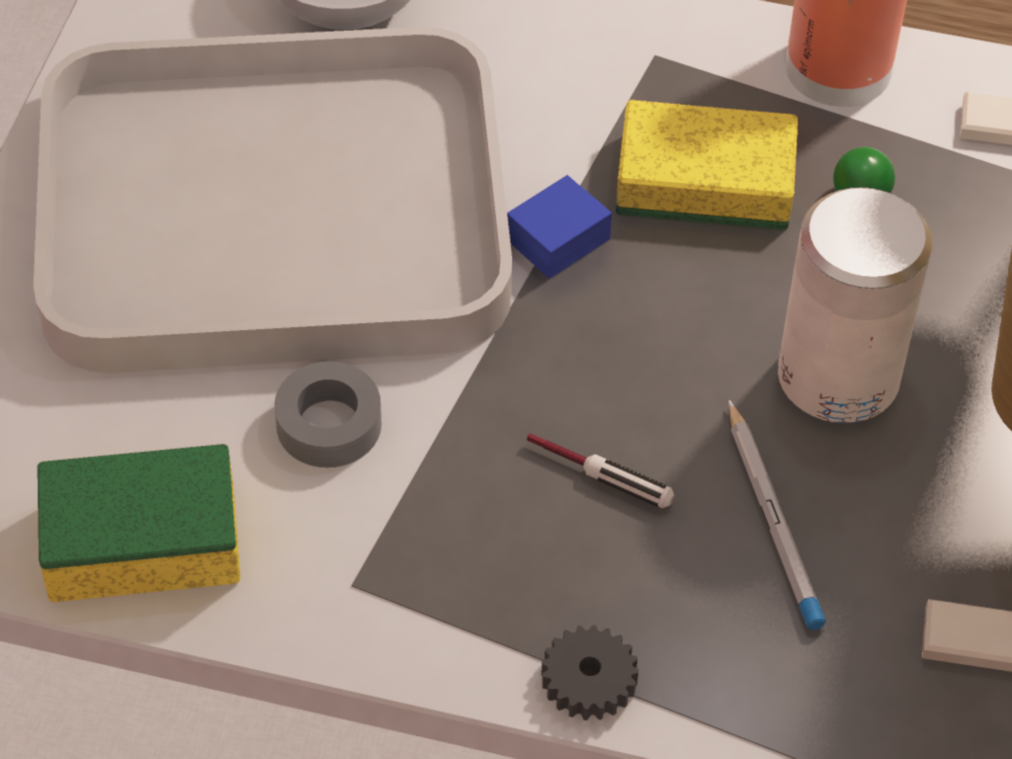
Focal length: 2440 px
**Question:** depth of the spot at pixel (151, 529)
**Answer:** The spot at pixel (151, 529) sits about 1.21 metres away.

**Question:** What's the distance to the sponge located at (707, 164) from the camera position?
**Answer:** Approximately 1.37 metres.

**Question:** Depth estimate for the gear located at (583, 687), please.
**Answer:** 1.19 metres from the camera.

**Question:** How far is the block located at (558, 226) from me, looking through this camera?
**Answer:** Roughly 1.35 metres from the viewpoint.

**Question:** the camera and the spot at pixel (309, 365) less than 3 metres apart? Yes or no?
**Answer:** Yes

